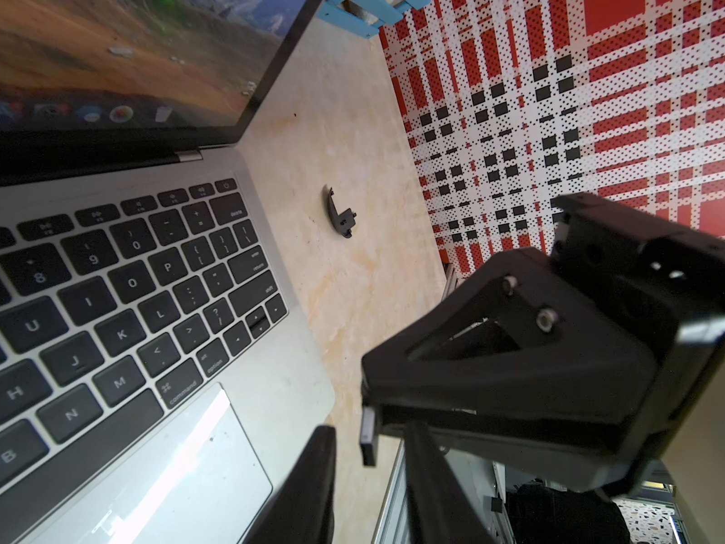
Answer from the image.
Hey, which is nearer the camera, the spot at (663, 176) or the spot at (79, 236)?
The spot at (79, 236).
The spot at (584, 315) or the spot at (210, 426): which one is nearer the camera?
The spot at (584, 315).
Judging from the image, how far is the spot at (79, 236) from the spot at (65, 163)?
31 mm.
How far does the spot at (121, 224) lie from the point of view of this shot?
152 mm.
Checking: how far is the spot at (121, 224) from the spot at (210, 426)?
114 mm.
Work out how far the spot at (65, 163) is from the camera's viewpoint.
137 mm.
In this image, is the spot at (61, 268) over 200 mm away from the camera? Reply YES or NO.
NO.
